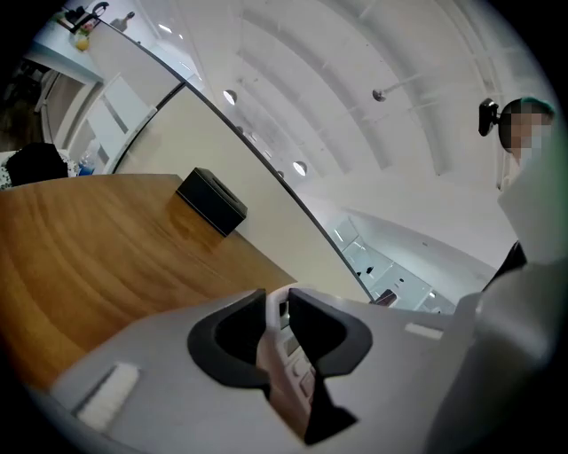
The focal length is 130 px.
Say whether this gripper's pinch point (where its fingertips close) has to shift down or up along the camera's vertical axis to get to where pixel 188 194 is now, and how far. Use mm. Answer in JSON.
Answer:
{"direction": "up", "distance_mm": 141}

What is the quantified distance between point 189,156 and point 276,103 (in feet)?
13.805

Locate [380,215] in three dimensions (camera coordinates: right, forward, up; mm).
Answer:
(2218, 2647, 218)

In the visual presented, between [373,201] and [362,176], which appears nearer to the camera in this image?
[373,201]

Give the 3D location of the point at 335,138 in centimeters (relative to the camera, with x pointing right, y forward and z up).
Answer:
(140.1, 308.0, 232.3)

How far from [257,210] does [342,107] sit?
133.01 inches

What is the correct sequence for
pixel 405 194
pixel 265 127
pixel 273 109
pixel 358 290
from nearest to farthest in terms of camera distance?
pixel 358 290 → pixel 405 194 → pixel 273 109 → pixel 265 127

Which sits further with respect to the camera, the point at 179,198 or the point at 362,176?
the point at 362,176

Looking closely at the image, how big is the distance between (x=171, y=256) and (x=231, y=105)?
5408 millimetres

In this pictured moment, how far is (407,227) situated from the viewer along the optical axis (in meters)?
2.107

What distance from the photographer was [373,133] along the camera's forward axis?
225.0 centimetres

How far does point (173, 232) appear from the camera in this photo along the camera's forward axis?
0.221 m

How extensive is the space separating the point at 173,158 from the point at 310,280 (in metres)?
0.832

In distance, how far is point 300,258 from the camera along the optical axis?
0.626 meters

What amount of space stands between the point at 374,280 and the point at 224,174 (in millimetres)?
4456

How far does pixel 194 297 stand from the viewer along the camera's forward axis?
0.544 ft

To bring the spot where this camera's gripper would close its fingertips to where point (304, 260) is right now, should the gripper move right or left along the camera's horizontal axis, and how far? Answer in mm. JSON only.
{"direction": "right", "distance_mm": 101}

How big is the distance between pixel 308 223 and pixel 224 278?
0.413 metres

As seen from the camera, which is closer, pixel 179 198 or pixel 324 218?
pixel 179 198

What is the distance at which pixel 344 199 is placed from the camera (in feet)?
11.643

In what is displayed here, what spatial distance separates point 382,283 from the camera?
3107 millimetres

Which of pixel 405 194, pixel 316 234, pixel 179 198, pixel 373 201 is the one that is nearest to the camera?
pixel 179 198

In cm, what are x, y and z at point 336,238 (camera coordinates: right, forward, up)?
(168.9, 399.0, -39.4)

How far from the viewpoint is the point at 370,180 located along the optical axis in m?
3.061

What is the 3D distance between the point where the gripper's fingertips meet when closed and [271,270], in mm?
409

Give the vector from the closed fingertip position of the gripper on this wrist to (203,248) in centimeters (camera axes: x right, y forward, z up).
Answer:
(-18.4, 16.3, 0.1)

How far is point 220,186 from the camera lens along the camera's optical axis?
1.371ft
